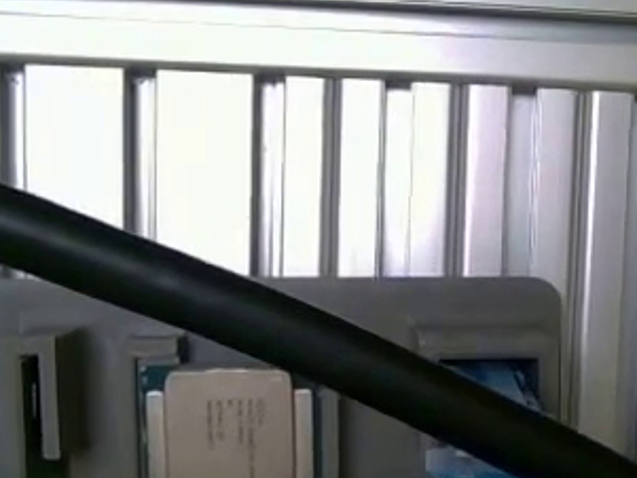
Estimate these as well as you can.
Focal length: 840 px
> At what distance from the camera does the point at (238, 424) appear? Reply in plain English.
Estimated at 24.8 cm.
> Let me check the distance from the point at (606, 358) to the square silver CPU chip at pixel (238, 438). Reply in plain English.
I get 12.0 cm.
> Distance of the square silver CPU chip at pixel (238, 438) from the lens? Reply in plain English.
The square silver CPU chip at pixel (238, 438) sits about 24.8 cm away.
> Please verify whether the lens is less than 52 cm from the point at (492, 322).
yes
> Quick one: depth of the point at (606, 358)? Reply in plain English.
Maybe 26.0 cm.
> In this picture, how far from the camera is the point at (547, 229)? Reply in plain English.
About 26.3 cm from the camera.
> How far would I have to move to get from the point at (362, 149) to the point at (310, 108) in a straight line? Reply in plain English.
Just about 2.1 cm.
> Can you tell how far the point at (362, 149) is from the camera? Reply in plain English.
Depth: 26.7 cm.
